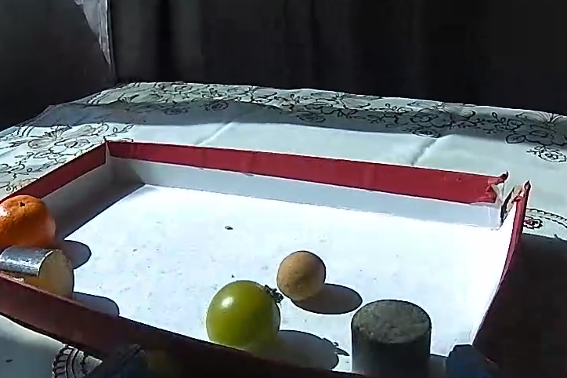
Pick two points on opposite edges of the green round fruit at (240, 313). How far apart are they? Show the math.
Real span ~ 3.2 cm
Opposite edges: (208, 307), (280, 321)
Span in the image = sqrt((280 - 208)**2 + (321 - 307)**2) = 73 px
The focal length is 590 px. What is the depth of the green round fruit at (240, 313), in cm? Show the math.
Depth = focal length * real span / span in the image = 590 * 3.2 / 73 = 25.9 cm
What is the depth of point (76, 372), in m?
0.263
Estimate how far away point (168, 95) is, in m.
0.718
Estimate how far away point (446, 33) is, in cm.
125.5
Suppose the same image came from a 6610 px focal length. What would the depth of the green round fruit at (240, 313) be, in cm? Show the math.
Depth = focal length * real span / span in the image = 6610 * 3.2 / 73 = 289.8 cm
